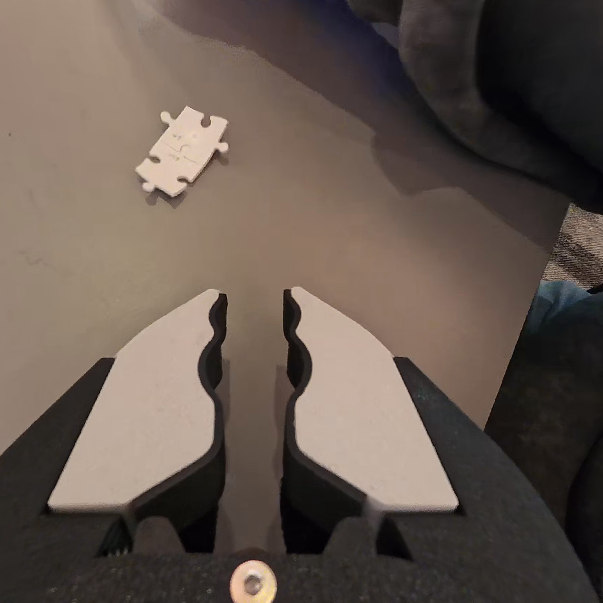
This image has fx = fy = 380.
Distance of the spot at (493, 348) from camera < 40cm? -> Yep.
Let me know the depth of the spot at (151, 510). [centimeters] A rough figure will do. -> 6cm from the camera.
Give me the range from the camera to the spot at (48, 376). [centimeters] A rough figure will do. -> 14cm from the camera.
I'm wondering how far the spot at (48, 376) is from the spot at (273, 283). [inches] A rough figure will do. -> Just about 4in.
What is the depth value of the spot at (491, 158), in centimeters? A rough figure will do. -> Estimated at 27cm.
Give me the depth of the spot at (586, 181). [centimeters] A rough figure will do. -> The depth is 27cm.
